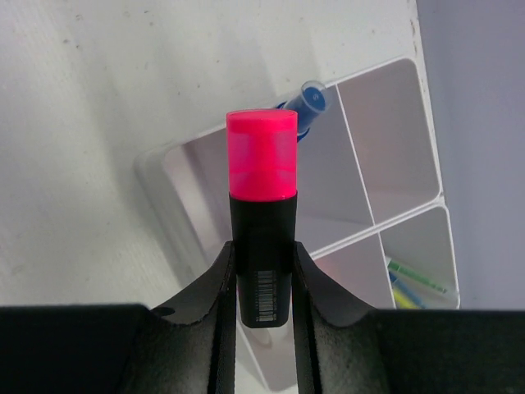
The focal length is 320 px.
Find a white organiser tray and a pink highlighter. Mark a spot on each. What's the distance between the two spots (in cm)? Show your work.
White organiser tray: pixel (387, 182), depth: about 23.8 cm
Pink highlighter: pixel (261, 135), depth: about 11.2 cm
Offset in the image plane: about 9.1 cm
Depth offset = 23.8 - 11.2 = 12.6 cm
Distance = sqrt(offset in the image plane^2 + depth offset^2) = sqrt(9.1^2 + 12.6^2) = 15.5 cm
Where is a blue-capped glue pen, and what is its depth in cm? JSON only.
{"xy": [402, 287], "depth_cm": 25.4}
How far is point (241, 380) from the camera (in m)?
0.30
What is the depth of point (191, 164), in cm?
24.9
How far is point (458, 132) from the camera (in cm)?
46.2
